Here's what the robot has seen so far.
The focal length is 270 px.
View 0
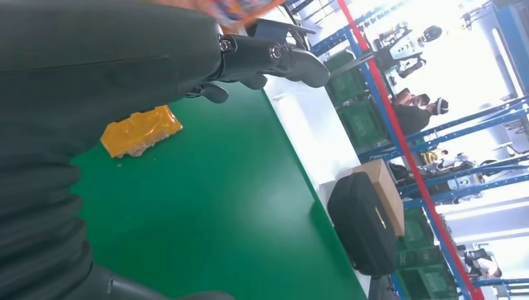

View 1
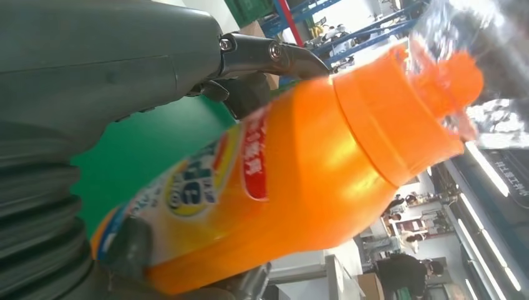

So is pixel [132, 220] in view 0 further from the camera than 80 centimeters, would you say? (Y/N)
N
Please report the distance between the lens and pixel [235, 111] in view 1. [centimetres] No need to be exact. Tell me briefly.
Depth: 89 centimeters.
